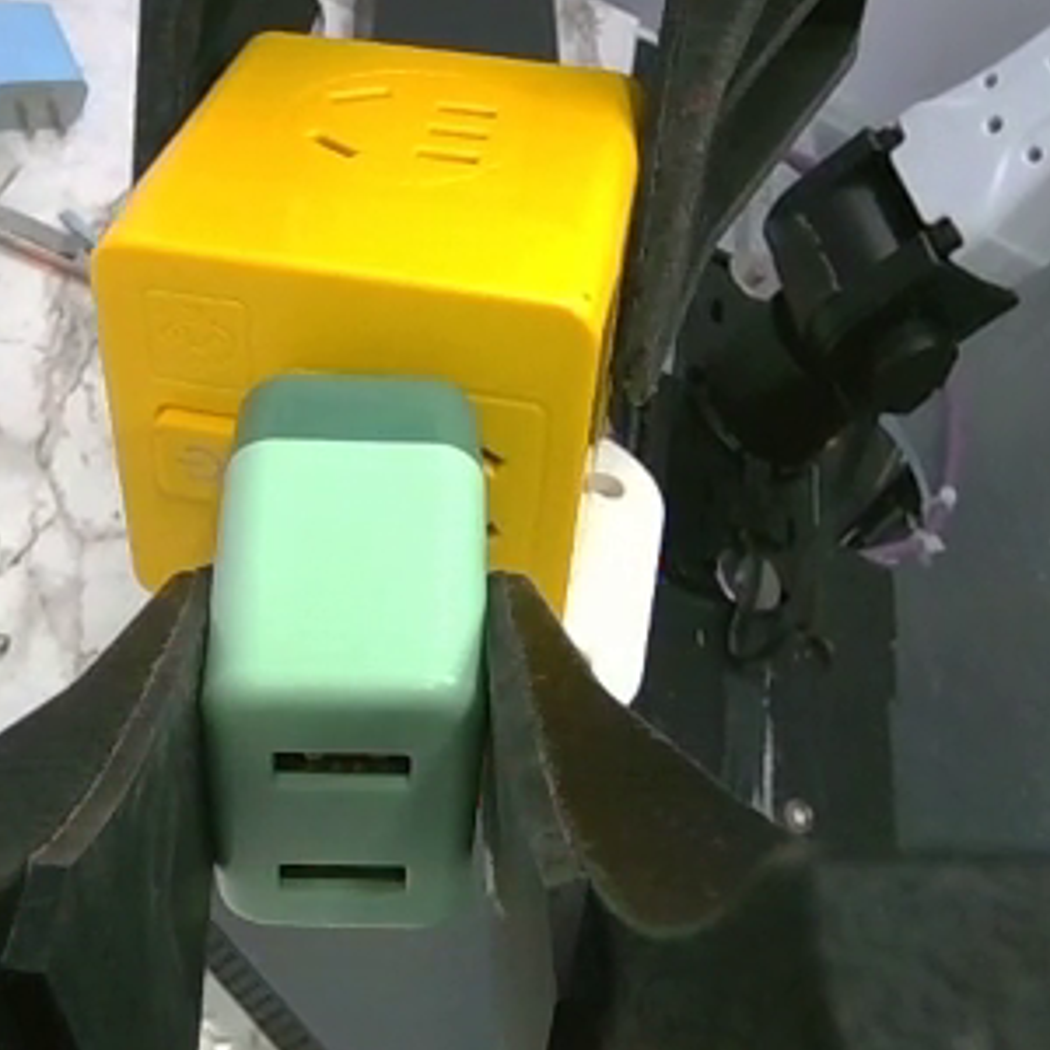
Suppose a robot drags the green plug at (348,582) a little to the right. Relative to the image, is that toward the centre or away from the centre? Toward the centre
If the green plug had to be moved to sit on the centre marker, should it go left or right? Right
